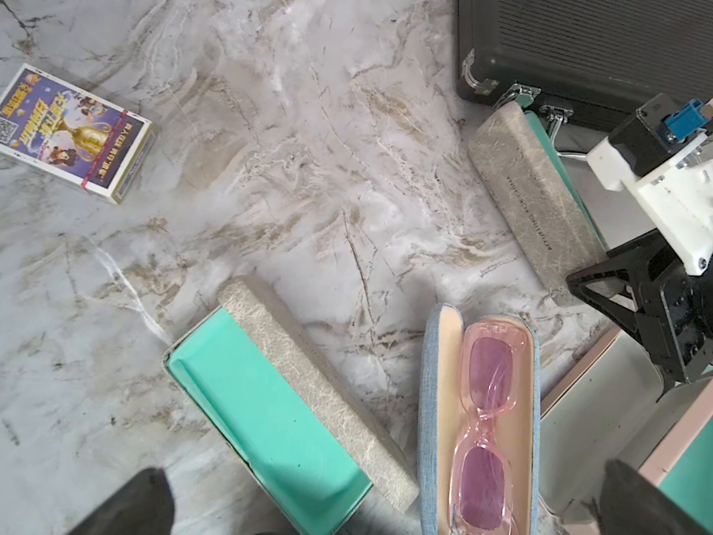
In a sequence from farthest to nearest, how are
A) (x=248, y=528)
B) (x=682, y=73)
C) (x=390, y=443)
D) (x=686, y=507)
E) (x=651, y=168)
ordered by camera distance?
(x=682, y=73) → (x=686, y=507) → (x=248, y=528) → (x=390, y=443) → (x=651, y=168)

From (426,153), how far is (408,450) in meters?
0.23

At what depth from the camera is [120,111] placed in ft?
1.03

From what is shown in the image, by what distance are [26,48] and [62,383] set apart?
0.23 m

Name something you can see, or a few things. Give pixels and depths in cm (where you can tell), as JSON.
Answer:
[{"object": "glasses case", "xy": [529, 200]}, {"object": "card pack", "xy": [62, 133], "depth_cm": 30.4}]

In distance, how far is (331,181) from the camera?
1.189 feet

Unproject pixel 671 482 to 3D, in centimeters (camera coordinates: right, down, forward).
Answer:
(27.8, 17.6, 37.6)

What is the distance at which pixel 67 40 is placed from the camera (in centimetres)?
33.4

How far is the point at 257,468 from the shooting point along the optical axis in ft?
1.00

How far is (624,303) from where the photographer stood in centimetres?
36.7

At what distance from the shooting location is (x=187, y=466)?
1.002ft

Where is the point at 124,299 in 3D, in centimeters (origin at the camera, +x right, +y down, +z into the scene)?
(-15.9, 1.9, 31.4)

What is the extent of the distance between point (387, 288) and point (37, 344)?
0.788 feet

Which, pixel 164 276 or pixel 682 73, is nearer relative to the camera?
pixel 164 276

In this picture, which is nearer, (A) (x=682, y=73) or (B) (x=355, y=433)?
(B) (x=355, y=433)

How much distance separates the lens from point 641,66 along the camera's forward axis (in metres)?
0.39

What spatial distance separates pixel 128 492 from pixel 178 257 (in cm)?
25.4

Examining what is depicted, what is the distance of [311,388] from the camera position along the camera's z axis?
251mm
